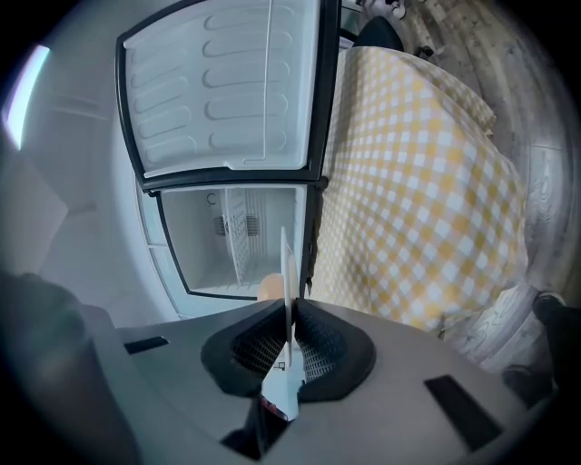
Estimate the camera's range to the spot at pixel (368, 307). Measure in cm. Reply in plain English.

Around 14.4 cm.

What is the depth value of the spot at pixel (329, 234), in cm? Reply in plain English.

30.5 cm from the camera.

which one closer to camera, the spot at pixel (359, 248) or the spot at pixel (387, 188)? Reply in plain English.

The spot at pixel (387, 188) is in front.

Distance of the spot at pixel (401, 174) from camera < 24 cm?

yes

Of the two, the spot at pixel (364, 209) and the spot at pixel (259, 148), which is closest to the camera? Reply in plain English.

Should be the spot at pixel (364, 209).

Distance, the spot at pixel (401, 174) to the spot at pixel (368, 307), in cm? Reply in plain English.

~15.1 cm

